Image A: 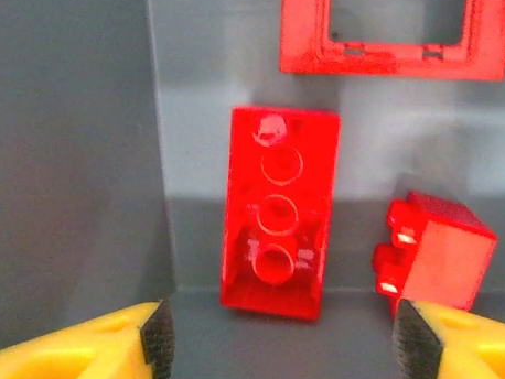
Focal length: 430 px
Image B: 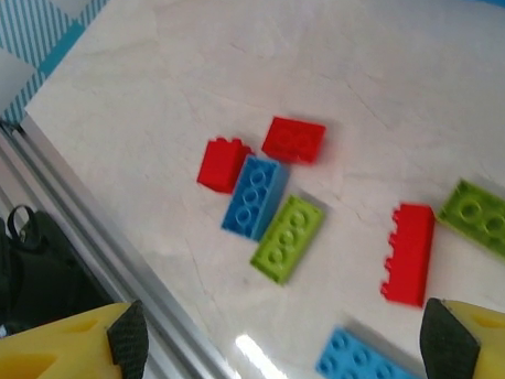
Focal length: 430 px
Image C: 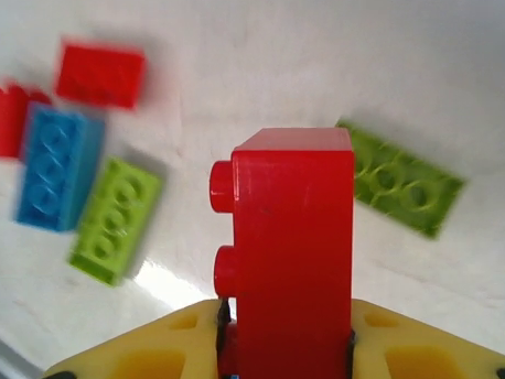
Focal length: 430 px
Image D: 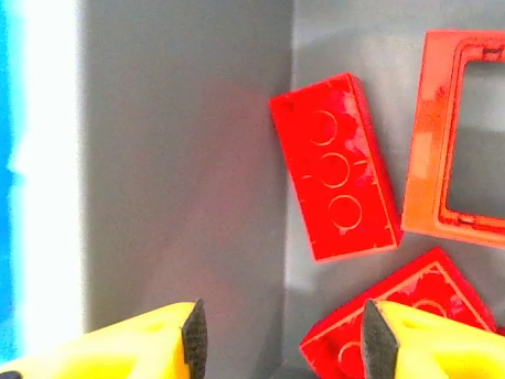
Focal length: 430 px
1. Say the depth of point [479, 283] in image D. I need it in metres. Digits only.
0.161
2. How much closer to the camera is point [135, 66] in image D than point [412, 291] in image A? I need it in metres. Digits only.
0.026
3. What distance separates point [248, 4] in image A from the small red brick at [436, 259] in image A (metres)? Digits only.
0.100
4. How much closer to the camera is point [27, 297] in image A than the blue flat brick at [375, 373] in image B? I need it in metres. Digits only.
0.168
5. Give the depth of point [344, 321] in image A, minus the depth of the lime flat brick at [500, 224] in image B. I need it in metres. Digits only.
-0.115
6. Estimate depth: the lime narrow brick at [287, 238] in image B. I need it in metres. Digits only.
0.334
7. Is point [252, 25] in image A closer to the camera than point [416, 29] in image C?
Yep
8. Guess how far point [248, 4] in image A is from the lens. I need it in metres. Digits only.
0.142
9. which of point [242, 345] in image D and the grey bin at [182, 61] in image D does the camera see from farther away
point [242, 345] in image D
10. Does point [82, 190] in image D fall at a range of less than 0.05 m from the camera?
Nope
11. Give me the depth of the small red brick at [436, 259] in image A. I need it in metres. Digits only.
0.117
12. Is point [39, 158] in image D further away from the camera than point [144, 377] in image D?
Yep
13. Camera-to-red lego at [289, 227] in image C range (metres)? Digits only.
0.074
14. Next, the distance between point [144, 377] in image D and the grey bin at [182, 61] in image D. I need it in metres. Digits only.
0.075
